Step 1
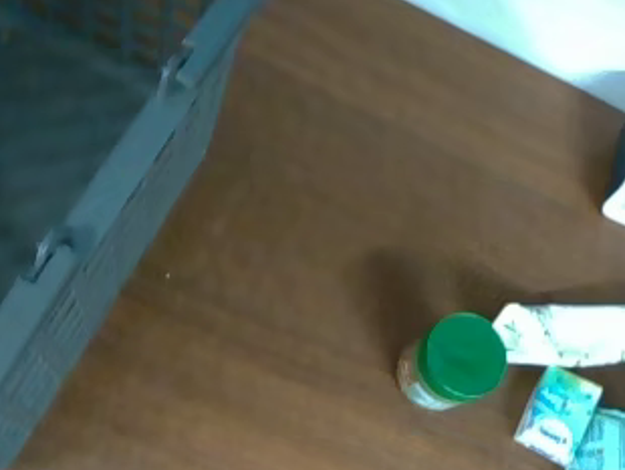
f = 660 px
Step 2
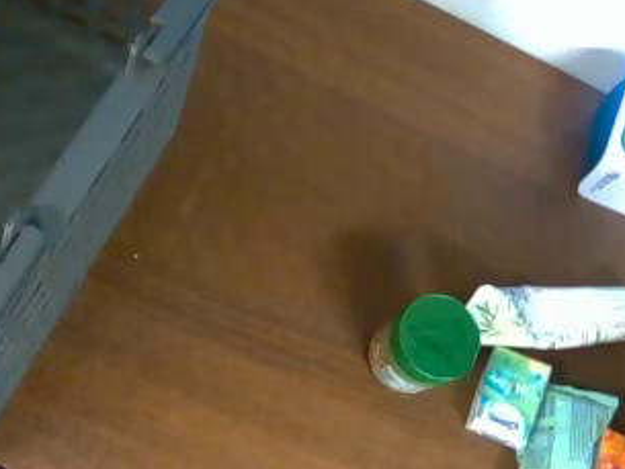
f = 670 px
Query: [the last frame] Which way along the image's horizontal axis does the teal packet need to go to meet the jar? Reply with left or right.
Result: left
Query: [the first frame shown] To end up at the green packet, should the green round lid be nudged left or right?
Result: right
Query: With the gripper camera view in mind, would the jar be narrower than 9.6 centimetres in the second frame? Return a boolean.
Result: True
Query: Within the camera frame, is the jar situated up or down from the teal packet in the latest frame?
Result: up
